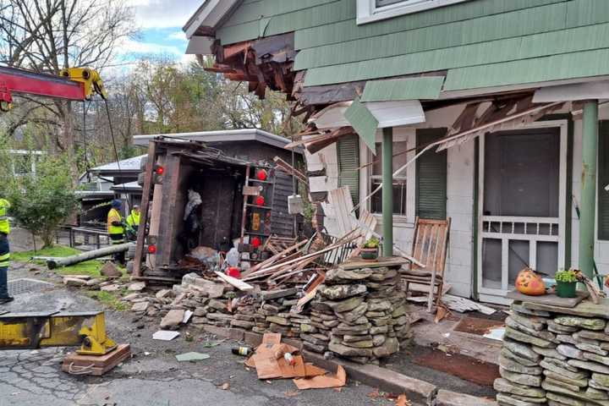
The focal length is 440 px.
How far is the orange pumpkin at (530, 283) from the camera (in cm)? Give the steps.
Edge pixels: (514, 285), (545, 285)
True size ≈ 26.0 cm
Size in pixels = 545 - 514 = 31 px
Distance from the camera = focal length × true size / size in pixels = 440 × 26.0 / 31 = 369.0 cm
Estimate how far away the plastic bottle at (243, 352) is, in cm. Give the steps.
Edge pixels: (231, 350), (252, 352)
True size ≈ 24.9 cm
Size in pixels = √((252 - 231)² + (352 - 350)²) = 21 px
Distance from the camera = focal length × true size / size in pixels = 440 × 24.9 / 21 = 521.7 cm
